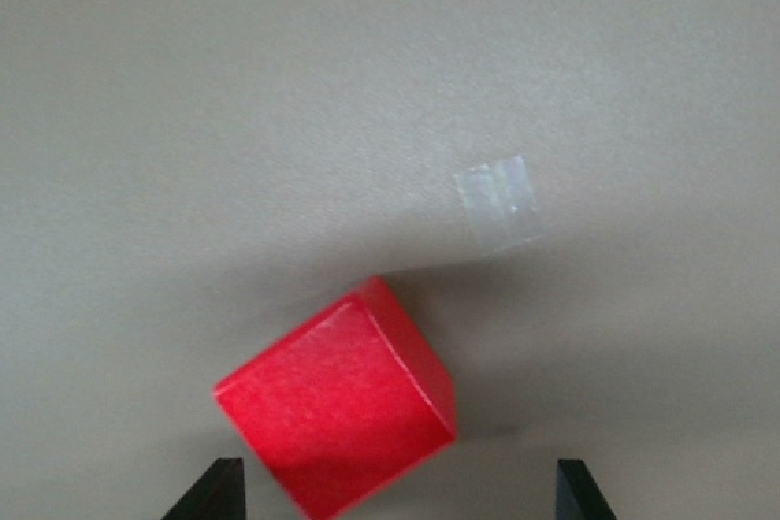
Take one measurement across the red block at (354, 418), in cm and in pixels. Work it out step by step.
True size ≈ 4.8 cm
Endpoints: (294, 331), (395, 478)
Size in the image = √((395 − 294)² + (478 − 331)²) = 178 px
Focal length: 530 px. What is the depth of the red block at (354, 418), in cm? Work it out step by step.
Depth = focal length × true size / size in the image = 530 × 4.8 / 178 = 14.3 cm
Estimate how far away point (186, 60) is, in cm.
18.0
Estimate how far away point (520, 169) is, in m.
0.183
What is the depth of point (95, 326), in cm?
19.0
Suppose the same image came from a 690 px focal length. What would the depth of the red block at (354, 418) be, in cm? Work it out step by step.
Depth = focal length × true size / size in the image = 690 × 4.8 / 178 = 18.6 cm
